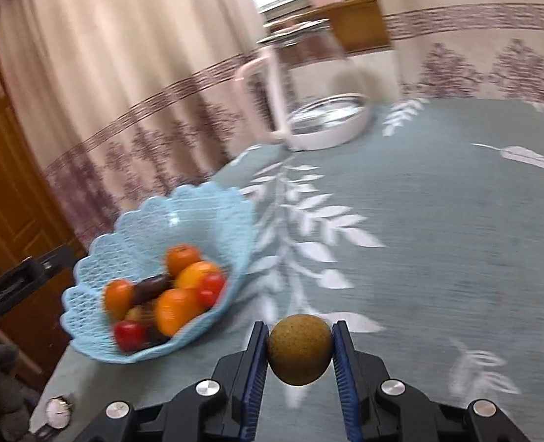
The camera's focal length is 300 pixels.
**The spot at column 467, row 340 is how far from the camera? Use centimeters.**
Maybe 14.7 centimeters.

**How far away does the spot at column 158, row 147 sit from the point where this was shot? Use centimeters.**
The spot at column 158, row 147 sits about 84.5 centimeters away.

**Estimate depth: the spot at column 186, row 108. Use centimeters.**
Estimated at 75.6 centimeters.

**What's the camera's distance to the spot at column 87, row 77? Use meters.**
0.938 meters.

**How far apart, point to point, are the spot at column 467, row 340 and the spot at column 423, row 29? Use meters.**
~0.514 meters

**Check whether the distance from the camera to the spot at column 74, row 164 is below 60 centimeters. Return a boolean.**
False

